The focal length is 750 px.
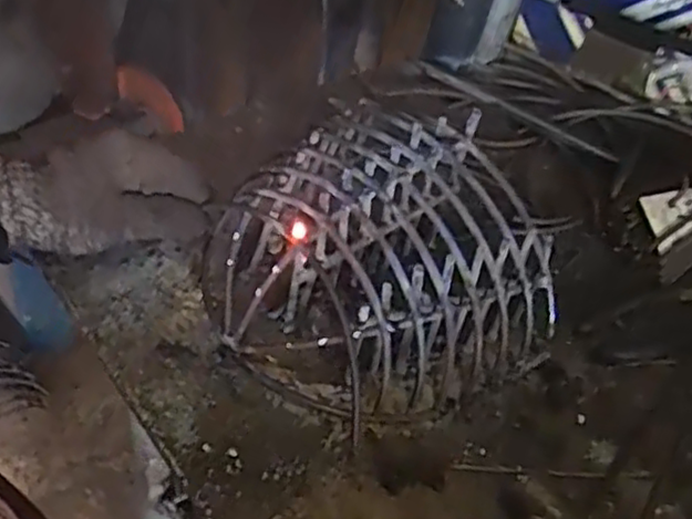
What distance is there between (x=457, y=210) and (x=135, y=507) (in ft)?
3.574

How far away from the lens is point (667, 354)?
1.766ft

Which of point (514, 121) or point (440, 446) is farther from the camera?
point (514, 121)

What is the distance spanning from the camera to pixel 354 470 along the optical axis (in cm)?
45.6

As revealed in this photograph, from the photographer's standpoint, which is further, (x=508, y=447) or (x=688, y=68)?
(x=688, y=68)

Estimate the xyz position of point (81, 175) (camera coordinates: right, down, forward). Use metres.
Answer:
(-0.166, -0.053, 0.471)

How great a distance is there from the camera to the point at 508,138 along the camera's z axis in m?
0.679

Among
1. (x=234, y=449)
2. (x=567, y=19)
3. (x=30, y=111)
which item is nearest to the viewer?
(x=234, y=449)

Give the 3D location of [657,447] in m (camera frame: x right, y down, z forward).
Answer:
(0.204, 0.124, 0.495)

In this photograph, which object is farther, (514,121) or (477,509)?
(514,121)

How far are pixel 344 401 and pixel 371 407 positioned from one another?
0.018m

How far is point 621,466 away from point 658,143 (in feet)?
1.013

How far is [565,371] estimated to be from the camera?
0.532 meters

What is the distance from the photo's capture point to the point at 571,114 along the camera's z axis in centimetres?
68.9

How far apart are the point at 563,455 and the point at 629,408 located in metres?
0.066

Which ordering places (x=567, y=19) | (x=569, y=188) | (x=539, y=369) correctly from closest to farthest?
(x=539, y=369), (x=569, y=188), (x=567, y=19)

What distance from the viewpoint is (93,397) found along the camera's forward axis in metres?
1.450

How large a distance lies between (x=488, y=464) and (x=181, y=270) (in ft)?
0.803

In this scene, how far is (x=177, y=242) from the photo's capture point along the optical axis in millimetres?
542

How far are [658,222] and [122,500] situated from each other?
3.635ft

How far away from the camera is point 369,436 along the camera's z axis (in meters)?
0.472

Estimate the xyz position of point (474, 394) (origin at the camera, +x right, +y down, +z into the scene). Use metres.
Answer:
(0.085, 0.090, 0.499)

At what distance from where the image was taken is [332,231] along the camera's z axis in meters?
0.456
